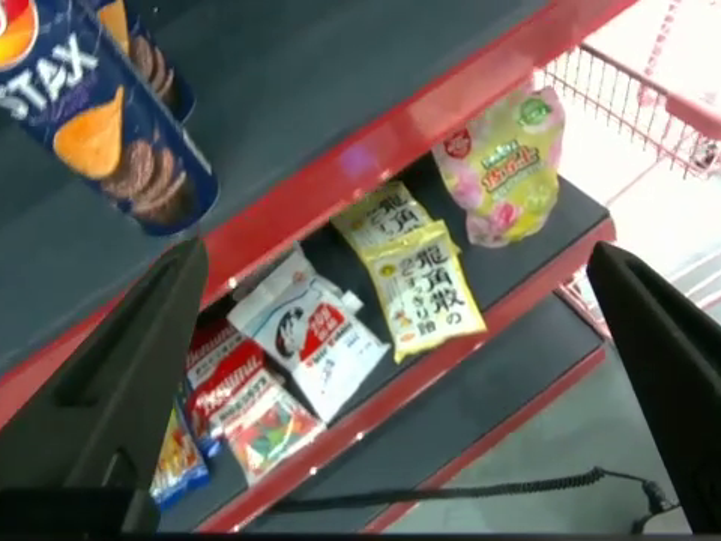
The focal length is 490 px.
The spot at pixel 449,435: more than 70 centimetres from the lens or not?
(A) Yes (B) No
A
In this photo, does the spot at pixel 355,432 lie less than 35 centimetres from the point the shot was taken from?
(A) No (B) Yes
A
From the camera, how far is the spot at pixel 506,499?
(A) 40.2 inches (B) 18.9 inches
A
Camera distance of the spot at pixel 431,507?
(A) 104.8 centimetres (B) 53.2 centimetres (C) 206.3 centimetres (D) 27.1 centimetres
A
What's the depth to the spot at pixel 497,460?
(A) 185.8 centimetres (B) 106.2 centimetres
B
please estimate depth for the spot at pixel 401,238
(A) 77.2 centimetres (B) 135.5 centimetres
A
